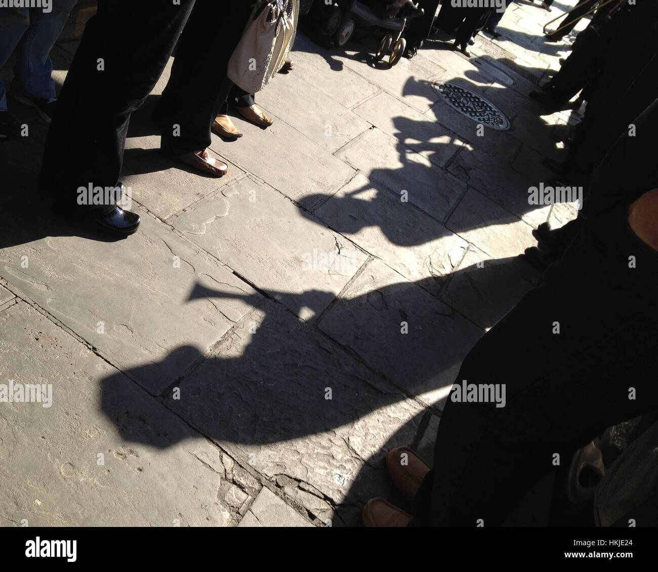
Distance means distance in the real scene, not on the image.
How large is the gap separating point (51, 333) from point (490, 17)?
941cm

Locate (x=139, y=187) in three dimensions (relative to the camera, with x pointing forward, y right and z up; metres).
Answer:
(3.16, -1.14, 0.59)

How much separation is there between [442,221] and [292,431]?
8.04 ft

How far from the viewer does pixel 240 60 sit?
311 cm

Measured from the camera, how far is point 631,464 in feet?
5.93

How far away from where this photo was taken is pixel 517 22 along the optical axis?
11477mm

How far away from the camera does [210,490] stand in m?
2.05

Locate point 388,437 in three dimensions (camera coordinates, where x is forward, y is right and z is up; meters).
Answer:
(2.57, 0.29, -0.74)

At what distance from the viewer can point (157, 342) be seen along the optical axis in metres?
2.44

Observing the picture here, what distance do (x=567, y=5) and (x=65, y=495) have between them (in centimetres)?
1729

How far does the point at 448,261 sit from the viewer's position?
152 inches

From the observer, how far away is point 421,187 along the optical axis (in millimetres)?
4531

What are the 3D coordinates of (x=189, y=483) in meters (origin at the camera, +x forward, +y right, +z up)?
(2.04, -0.54, -0.77)

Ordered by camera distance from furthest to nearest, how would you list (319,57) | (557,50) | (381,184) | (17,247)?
(557,50) > (319,57) > (381,184) > (17,247)

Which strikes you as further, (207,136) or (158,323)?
(207,136)

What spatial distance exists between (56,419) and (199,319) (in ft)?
2.67

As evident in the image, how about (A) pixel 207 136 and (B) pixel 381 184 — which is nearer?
(A) pixel 207 136

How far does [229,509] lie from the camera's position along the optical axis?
2027 millimetres

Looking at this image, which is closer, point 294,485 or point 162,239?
point 294,485

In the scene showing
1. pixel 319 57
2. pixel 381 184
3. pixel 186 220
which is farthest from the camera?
pixel 319 57

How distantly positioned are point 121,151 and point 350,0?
4.19m

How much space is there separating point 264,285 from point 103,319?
35.3 inches

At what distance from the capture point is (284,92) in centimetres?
477
